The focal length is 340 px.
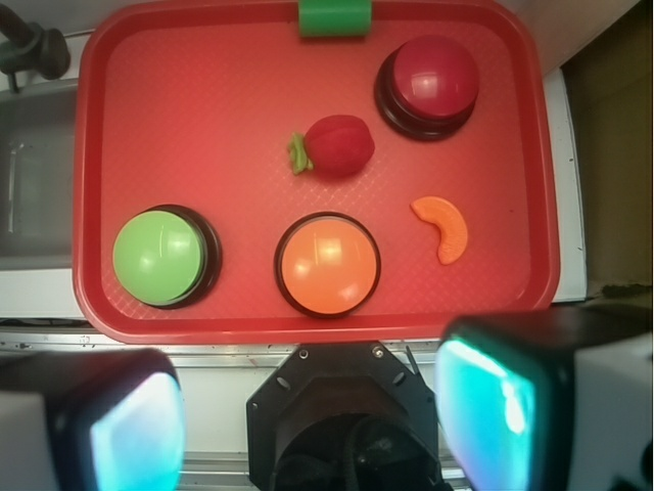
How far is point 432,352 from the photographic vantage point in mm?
283

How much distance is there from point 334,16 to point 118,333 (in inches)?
12.65

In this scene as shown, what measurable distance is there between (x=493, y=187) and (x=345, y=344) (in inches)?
7.47

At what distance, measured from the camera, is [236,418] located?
0.922 ft

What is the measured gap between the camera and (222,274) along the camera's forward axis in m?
0.286

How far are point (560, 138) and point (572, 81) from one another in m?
0.060

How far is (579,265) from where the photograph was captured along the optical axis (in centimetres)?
29.7

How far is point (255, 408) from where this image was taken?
0.266 meters

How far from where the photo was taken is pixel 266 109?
0.294 m

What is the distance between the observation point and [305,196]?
0.291m

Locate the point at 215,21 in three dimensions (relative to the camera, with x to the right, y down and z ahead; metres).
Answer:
(-0.087, -0.208, 0.295)

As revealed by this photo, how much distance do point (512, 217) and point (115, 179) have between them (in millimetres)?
352

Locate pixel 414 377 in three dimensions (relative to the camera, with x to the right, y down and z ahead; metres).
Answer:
(0.084, 0.103, 0.269)

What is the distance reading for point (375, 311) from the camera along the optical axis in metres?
0.287

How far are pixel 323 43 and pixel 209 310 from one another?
257 millimetres

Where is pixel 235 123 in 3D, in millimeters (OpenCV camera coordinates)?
(-66, -111, 293)

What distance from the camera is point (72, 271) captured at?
0.890 feet

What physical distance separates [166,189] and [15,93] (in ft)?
0.616
